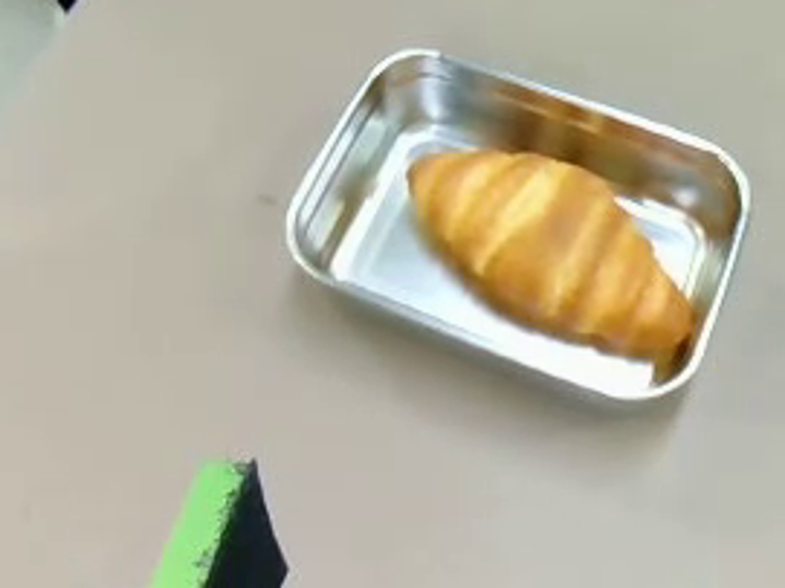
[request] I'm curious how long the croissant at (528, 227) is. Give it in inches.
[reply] 4.8 in.
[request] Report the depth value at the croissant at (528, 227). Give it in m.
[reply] 0.460 m.
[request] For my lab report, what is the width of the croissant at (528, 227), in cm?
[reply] 7.3 cm.
